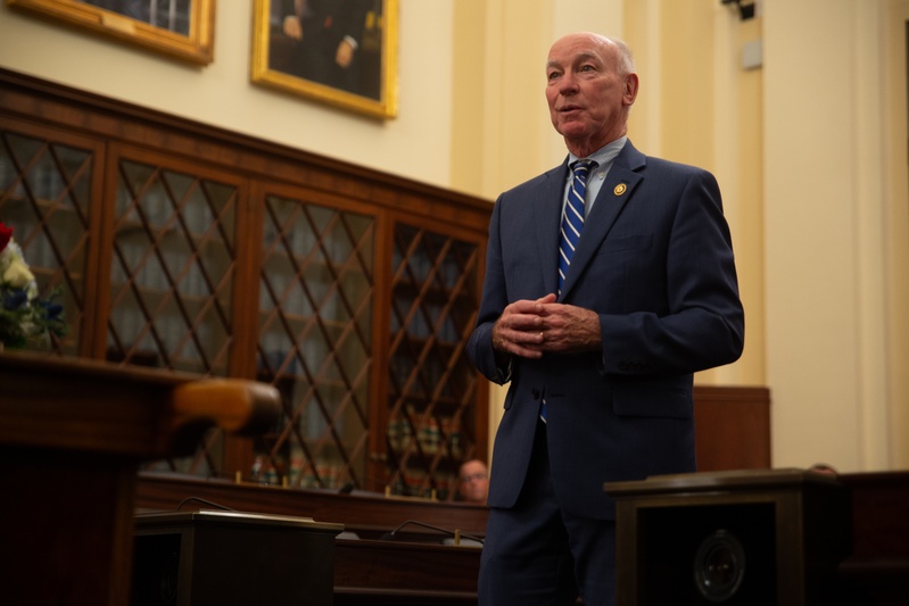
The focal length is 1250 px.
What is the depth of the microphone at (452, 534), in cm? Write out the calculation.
Edge pixels: (385, 533), (483, 541)
Real size parallel to the image plane: about 32.9 cm
Apparent size = sqrt((483 - 385)^2 + (541 - 533)^2) = 98 px
Depth = focal length * real size / apparent size = 1250 * 32.9 / 98 = 419.6 cm
